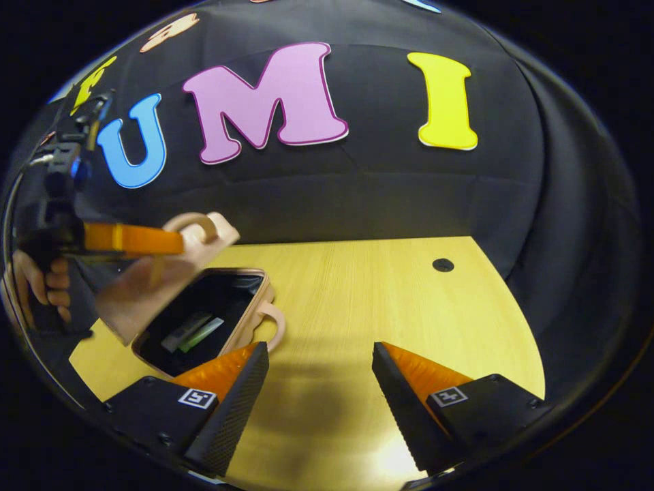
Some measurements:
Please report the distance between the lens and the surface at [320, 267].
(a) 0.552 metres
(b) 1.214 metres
(a)

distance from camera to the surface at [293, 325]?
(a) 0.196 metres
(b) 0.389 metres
(b)

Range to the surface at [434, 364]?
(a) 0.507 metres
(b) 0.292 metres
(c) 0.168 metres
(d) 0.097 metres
(d)

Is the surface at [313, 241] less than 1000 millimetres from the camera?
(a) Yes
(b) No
(a)

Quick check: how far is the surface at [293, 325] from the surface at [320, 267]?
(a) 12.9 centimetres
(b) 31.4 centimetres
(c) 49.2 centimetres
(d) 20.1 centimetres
(d)

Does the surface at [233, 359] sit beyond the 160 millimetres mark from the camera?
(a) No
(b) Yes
(a)

